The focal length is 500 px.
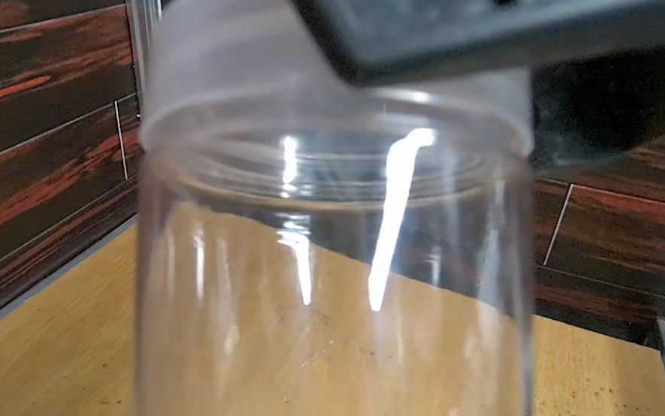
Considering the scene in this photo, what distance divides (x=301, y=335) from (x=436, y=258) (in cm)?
2.0

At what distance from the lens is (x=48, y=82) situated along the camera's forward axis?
1.910 ft

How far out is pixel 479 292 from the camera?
6.6 centimetres

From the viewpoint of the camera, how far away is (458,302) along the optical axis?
66mm

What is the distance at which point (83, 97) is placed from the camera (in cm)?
63.9

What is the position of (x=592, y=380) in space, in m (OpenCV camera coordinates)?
(0.276, 0.174, 0.538)

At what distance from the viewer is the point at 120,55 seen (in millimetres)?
691

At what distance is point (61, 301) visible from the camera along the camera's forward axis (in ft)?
1.844

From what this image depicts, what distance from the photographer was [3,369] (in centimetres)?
47.3

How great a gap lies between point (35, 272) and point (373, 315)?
0.646 meters

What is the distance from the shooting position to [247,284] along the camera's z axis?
0.212ft

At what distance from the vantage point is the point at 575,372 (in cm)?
54.5

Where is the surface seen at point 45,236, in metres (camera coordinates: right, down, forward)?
(-0.355, 0.035, 0.609)

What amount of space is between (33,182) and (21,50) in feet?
0.447

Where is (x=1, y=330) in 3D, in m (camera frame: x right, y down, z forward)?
(-0.353, 0.123, 0.516)

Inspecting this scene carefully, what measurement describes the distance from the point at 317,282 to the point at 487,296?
0.87 inches
